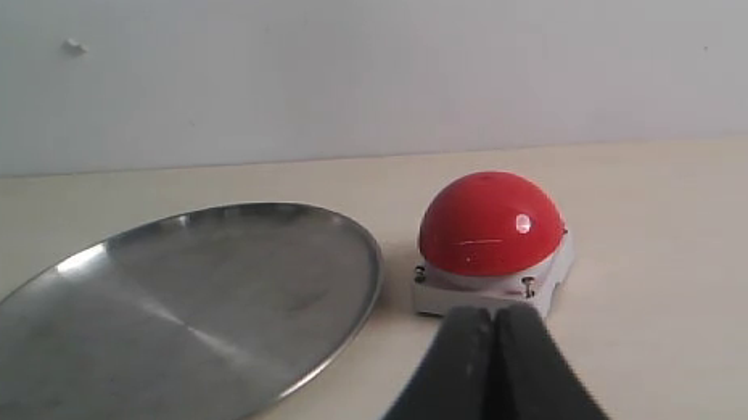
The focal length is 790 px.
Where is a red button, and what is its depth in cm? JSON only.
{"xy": [491, 226], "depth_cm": 46.5}
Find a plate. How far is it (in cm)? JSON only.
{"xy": [73, 353], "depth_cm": 49.1}
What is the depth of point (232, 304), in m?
0.53
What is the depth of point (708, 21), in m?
0.64
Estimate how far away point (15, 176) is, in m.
0.79
